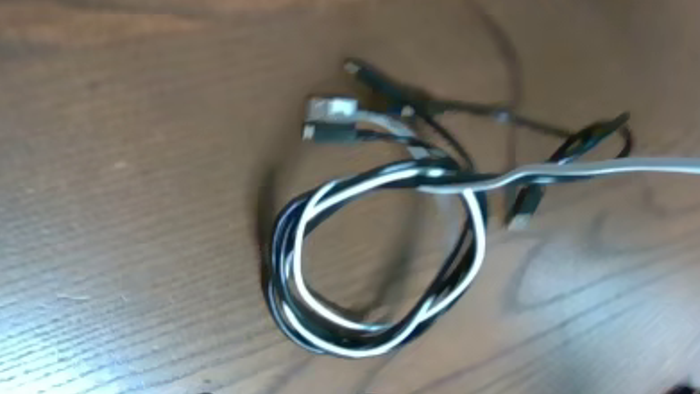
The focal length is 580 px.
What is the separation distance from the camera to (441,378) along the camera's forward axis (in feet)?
1.247

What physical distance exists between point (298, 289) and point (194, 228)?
64 mm

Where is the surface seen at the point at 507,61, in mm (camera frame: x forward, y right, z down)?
(390, 100, -87)

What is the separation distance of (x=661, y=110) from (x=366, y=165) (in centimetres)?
30.2

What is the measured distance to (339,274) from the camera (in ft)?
1.068

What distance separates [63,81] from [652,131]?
1.466 ft

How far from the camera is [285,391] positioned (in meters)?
0.311

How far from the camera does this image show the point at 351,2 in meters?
0.316

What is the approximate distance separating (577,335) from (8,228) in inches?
15.95

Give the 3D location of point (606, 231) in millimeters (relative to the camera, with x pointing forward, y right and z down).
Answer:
(472, 197, 28)

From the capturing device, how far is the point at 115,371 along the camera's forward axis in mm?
255

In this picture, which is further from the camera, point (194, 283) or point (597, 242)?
point (597, 242)

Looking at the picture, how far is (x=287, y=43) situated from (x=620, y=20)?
288mm

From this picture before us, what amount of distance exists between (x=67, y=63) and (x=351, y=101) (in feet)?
0.480

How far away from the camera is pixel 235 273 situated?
28.8cm

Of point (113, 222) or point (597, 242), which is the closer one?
point (113, 222)

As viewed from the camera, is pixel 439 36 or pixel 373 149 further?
pixel 439 36

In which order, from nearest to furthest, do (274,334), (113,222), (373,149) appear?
(113,222) → (274,334) → (373,149)

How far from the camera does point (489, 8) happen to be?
1.237ft

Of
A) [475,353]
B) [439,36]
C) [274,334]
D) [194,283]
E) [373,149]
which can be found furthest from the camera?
[475,353]

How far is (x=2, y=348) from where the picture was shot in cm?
22.7

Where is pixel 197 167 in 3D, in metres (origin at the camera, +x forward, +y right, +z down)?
(0.272, -0.073, -0.014)

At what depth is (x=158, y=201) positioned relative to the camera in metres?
0.262
